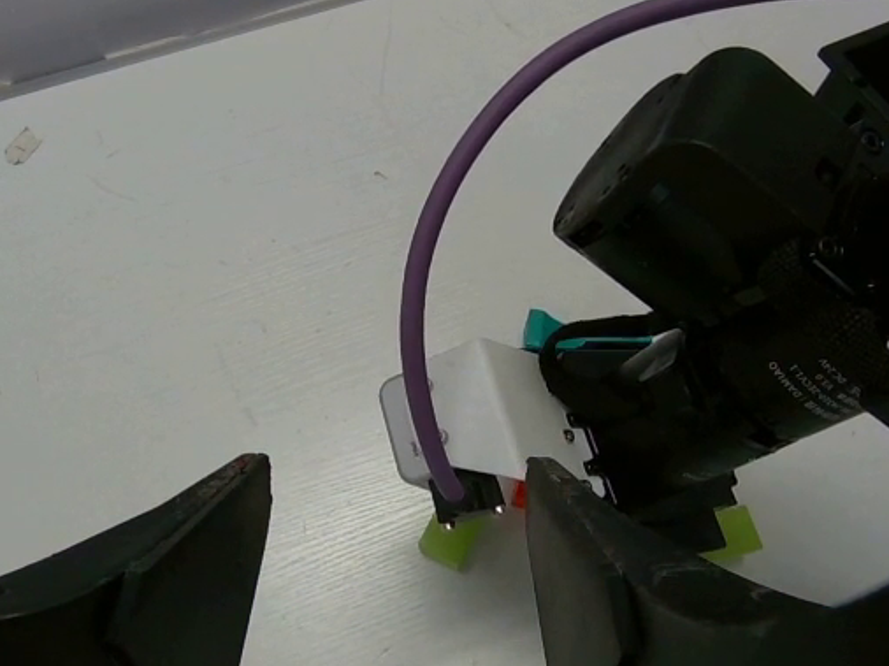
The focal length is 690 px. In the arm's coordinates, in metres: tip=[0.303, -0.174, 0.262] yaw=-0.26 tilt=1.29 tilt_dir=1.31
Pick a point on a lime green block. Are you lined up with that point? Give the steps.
Lime green block: at (450, 547)
Going straight down, the gripper lands at: (403, 606)
Error right in the picture ≈ 0.026 m
Error up in the picture ≈ 0.028 m
Picture right, in the arm's axes = (cos(yaw), sin(yaw)) = (cos(-0.26), sin(-0.26)) = (0.966, -0.257)
Picture up, in the arm's axes = (-sin(yaw), cos(yaw)) = (0.257, 0.966)
Move = error right * picture right + error up * picture up = 0.026 * (0.966, -0.257) + 0.028 * (0.257, 0.966) = (0.032, 0.020) m
Target = tip + move = (0.303, -0.174) + (0.032, 0.020) = (0.335, -0.154) m
Distance to move = sqrt(0.032^2 + 0.020^2) = 0.038 m
Lined up (within 0.02 m)? 0.038 >= 0.02, so no
